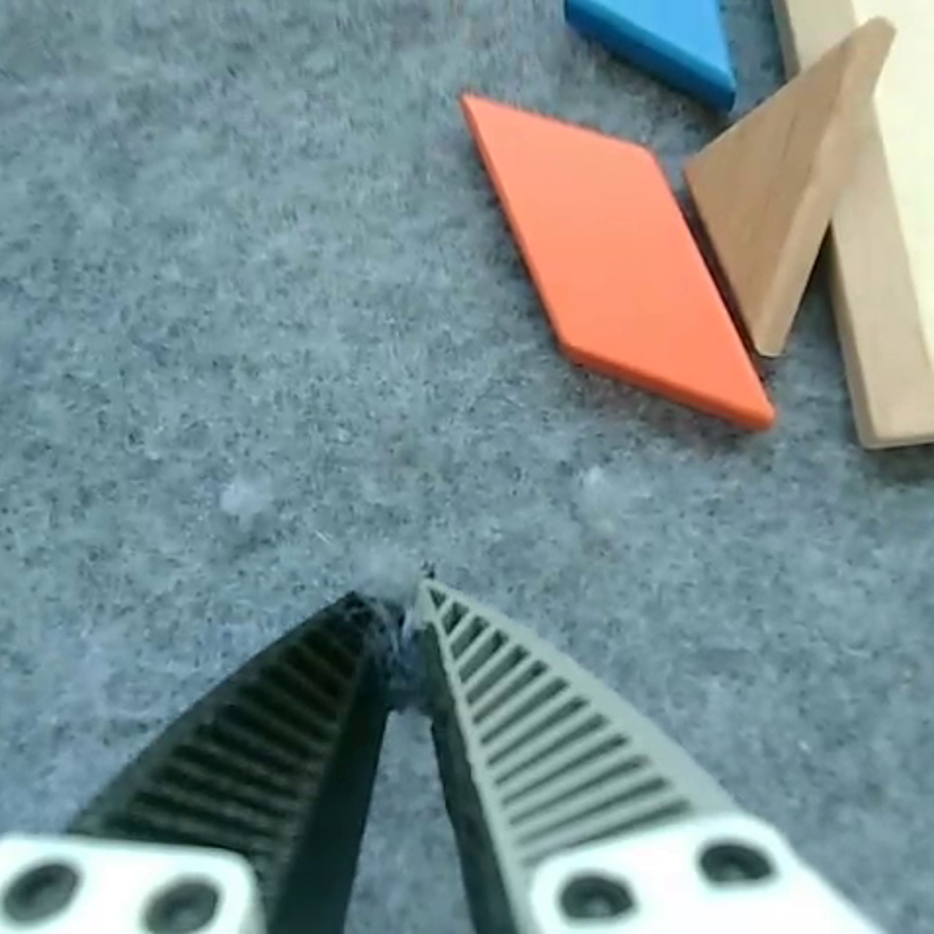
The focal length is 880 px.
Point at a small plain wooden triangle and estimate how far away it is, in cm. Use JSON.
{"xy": [768, 180], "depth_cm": 13.7}
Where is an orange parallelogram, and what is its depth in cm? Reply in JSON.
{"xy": [630, 294], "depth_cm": 14.1}
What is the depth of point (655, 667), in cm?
13.9
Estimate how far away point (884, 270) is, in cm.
13.6
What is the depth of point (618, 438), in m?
0.147
